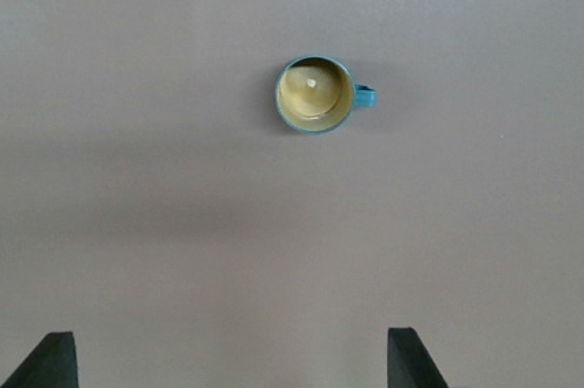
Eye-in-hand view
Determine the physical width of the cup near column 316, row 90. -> roughly 92 mm
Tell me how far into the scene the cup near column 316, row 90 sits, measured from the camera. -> The camera is 631 mm from the cup near column 316, row 90.
